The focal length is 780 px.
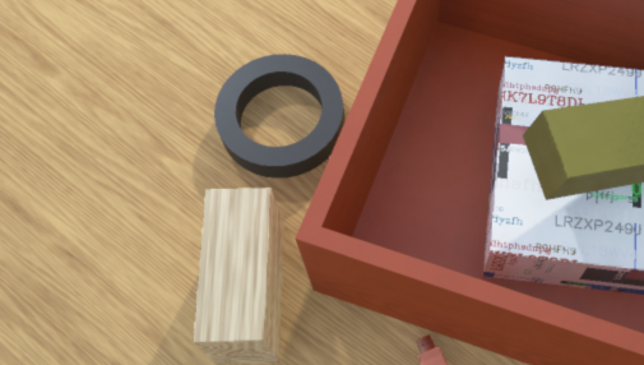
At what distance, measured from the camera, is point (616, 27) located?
0.65 meters

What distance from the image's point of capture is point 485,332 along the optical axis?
56.3cm

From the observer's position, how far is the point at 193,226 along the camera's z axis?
675 mm

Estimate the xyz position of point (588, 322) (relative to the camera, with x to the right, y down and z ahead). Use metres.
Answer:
(0.173, 0.090, 0.488)

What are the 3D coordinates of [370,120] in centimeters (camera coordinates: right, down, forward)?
(3.6, -4.6, 58.2)

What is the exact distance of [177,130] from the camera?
0.72 meters

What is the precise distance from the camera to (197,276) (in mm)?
655

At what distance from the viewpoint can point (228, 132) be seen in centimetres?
68.4

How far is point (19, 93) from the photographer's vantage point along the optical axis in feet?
2.46

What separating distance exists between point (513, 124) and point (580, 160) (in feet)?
0.34

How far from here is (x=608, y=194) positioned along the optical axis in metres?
0.59
